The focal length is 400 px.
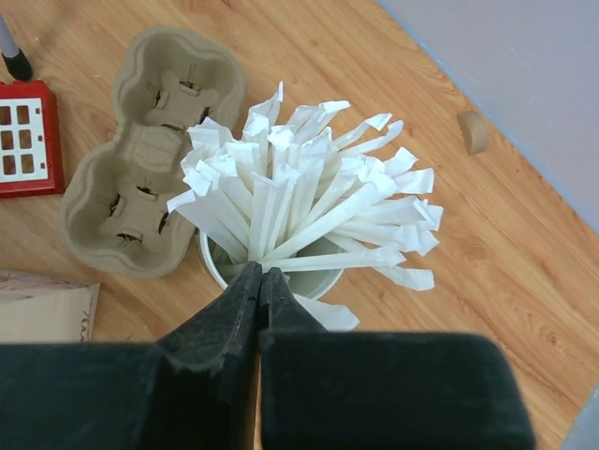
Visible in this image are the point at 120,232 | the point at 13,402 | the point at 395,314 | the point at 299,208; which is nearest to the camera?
the point at 13,402

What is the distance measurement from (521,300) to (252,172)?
17.33 inches

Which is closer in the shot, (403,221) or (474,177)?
(403,221)

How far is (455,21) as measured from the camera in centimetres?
43.7

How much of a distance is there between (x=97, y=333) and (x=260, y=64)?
321mm

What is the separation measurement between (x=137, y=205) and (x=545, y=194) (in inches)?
19.40

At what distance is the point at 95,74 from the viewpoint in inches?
15.16

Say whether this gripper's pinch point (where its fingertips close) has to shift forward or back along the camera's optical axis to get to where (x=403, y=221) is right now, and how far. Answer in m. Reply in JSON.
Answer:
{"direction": "forward", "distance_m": 0.060}

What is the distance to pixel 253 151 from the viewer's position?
7.81 inches

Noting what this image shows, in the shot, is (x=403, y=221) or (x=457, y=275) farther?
(x=457, y=275)

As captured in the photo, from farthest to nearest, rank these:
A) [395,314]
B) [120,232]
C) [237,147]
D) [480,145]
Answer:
[480,145] → [395,314] → [120,232] → [237,147]

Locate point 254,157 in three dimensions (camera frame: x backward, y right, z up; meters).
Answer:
(-0.200, -0.023, 0.033)

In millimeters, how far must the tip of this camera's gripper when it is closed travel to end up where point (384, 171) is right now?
105

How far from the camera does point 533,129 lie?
19.02 inches

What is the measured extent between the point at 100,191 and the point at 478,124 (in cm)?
42.7

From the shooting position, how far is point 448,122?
495 mm

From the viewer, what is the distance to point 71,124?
1.232 ft

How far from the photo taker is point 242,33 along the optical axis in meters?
0.431

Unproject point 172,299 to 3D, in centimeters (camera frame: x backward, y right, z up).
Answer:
(-39.1, -12.6, -7.3)

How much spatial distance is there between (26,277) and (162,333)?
13.4 cm

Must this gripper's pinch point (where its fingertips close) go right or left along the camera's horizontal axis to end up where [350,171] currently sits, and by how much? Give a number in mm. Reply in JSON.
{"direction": "right", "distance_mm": 41}

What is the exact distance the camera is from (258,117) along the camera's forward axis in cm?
20.4

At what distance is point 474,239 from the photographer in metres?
0.493

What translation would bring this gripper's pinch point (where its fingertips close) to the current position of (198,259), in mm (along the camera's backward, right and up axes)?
(-251, -88, -17)

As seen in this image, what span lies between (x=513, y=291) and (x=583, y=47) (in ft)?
0.899

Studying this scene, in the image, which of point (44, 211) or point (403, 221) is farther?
point (44, 211)

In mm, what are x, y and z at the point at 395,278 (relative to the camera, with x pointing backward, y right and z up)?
(-229, 53, -30)
